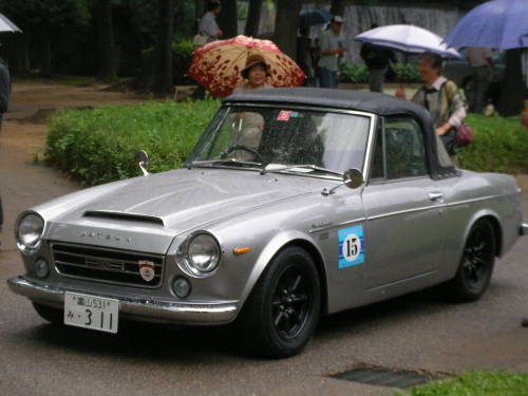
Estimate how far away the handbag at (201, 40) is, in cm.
2920.0
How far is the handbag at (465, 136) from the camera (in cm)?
1270.0
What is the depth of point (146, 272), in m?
8.641
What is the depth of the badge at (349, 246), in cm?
940.4
